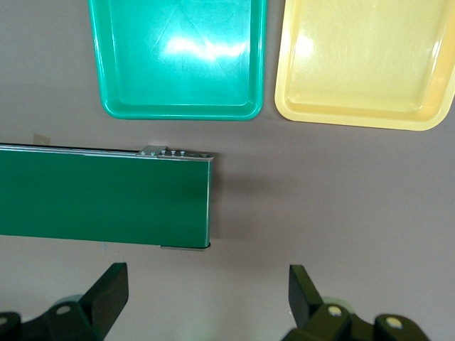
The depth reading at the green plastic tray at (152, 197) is 0.427 m.
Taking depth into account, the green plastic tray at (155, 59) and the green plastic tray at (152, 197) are 0.215 m apart.
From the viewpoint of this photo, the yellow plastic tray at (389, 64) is 0.418 m away.
